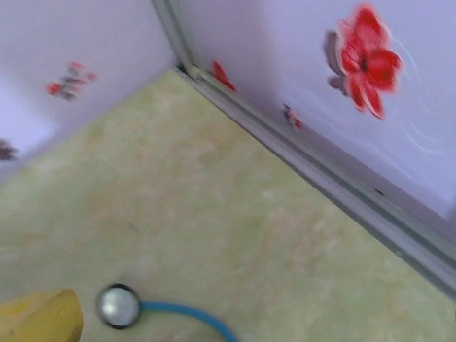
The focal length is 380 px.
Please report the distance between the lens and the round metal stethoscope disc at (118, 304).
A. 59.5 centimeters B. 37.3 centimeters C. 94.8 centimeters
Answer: B
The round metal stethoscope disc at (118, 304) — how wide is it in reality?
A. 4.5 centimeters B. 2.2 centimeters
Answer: A
